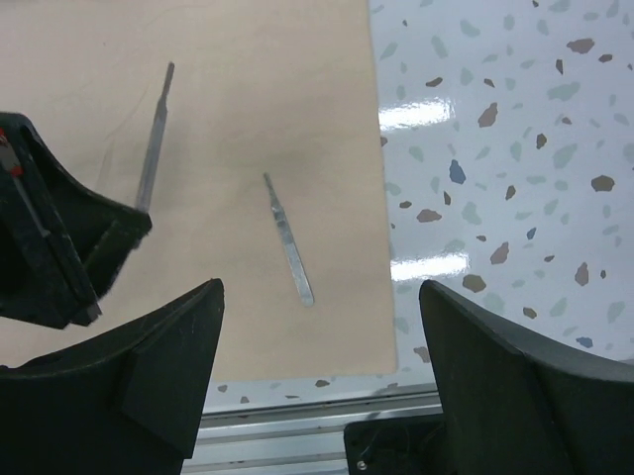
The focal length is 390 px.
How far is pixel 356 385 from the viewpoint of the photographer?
0.37 metres

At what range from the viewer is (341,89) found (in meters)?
0.33

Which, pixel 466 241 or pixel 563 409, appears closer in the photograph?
pixel 563 409

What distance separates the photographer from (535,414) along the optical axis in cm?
6.9

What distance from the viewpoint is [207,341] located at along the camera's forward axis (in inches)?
5.05

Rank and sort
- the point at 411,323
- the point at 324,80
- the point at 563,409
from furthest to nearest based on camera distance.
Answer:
the point at 411,323 > the point at 324,80 > the point at 563,409

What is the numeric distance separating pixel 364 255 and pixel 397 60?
16.8 centimetres

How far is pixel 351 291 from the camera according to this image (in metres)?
0.35

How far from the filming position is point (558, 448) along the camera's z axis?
0.07 meters

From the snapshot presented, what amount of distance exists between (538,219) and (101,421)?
35.4 cm

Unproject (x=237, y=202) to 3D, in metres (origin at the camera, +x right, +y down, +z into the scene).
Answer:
(-0.078, -0.037, 0.348)

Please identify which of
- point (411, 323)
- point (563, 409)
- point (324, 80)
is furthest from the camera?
point (411, 323)

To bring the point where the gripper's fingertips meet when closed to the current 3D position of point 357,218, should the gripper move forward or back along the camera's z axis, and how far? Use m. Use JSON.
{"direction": "forward", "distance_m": 0.195}

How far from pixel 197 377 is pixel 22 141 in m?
0.12

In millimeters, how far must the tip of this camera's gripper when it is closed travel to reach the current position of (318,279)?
206

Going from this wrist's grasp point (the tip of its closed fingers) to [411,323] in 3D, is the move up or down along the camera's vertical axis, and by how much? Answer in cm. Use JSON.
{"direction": "down", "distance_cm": 5.5}

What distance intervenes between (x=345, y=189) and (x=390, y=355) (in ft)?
0.52

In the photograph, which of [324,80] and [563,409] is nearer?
[563,409]

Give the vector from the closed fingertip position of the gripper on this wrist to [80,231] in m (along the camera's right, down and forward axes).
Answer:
(-0.128, -0.025, 0.056)

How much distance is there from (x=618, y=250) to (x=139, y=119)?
17.19 inches

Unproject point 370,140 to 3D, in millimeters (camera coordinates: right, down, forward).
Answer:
(39, -89, 334)

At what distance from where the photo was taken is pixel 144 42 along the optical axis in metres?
0.33

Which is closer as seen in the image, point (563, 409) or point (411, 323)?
point (563, 409)

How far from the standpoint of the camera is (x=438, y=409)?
369 millimetres

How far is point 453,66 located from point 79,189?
290 mm

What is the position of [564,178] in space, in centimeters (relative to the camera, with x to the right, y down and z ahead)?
(20.5, -5.6, 33.0)

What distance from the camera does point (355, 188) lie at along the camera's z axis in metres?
0.34
